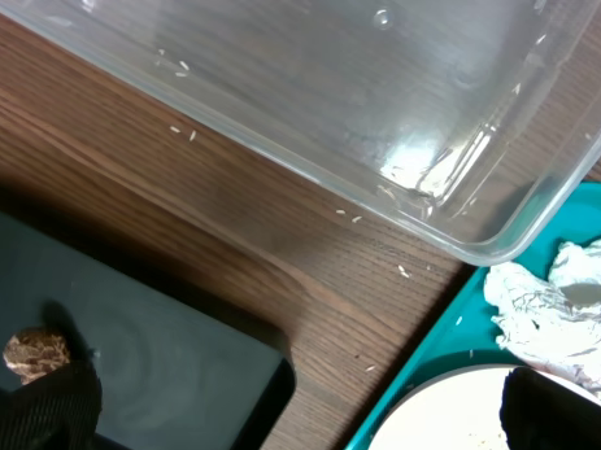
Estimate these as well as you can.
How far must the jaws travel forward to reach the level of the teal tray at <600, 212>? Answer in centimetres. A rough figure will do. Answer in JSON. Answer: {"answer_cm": 17}
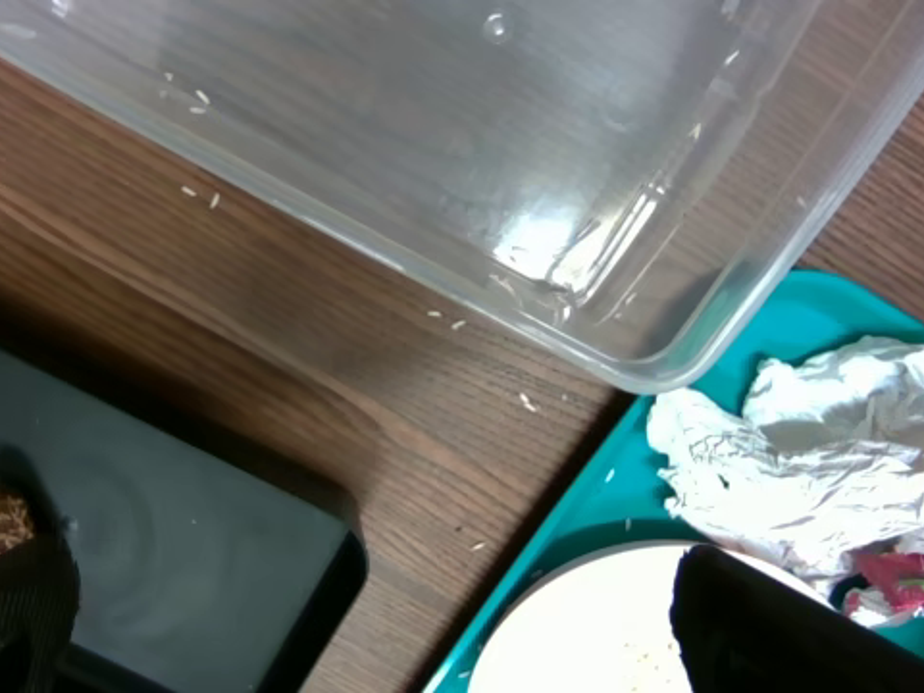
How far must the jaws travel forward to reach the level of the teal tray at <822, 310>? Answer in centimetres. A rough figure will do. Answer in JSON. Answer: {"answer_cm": 18}
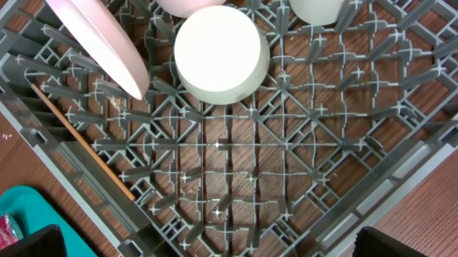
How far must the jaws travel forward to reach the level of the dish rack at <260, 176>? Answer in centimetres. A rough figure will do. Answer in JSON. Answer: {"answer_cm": 28}
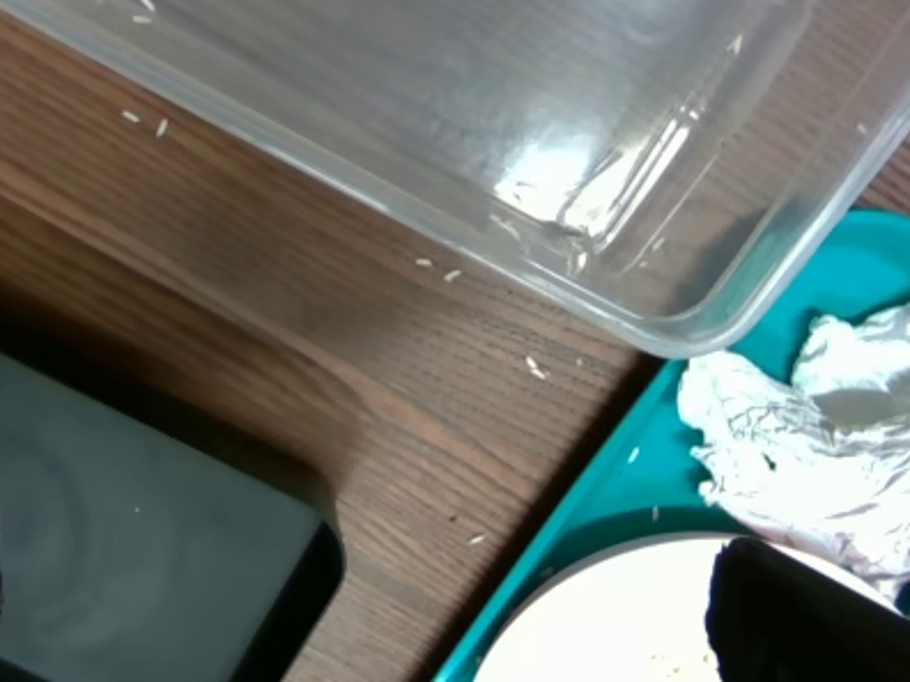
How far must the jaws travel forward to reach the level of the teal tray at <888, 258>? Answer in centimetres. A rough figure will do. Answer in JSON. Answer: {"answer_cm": 18}
